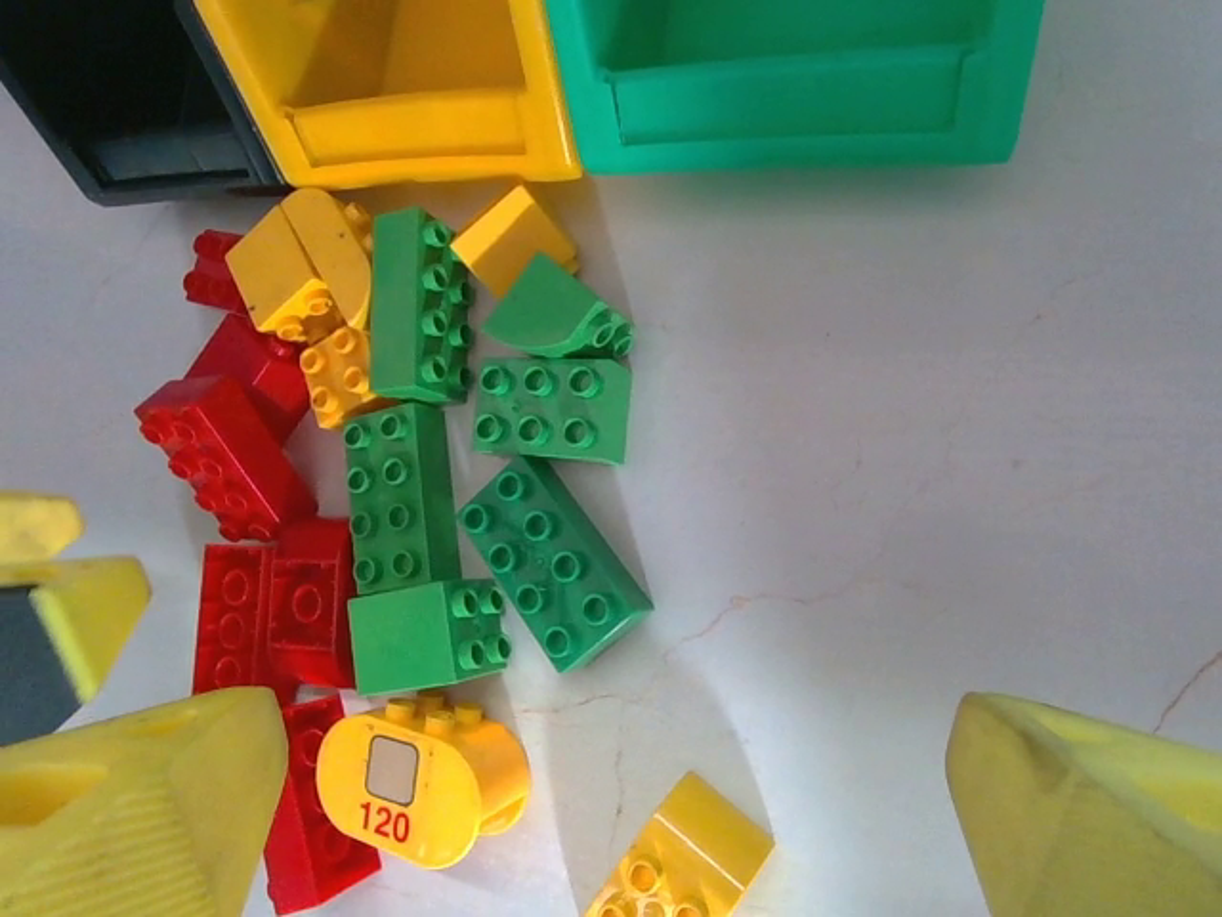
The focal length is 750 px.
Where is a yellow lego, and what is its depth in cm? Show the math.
Position in the image: (422, 774)
Opposite edges: (326, 734), (519, 817)
Apparent size = √((519 - 326)² + (817 - 734)²) = 210 px
Physical size ≈ 6.9 cm
Depth = focal length × physical size / apparent size = 750 × 6.9 / 210 = 24.6 cm
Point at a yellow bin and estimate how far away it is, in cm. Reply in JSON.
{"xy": [413, 71], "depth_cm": 29.7}
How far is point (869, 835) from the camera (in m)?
0.21
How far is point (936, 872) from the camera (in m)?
0.20
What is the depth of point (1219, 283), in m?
0.19
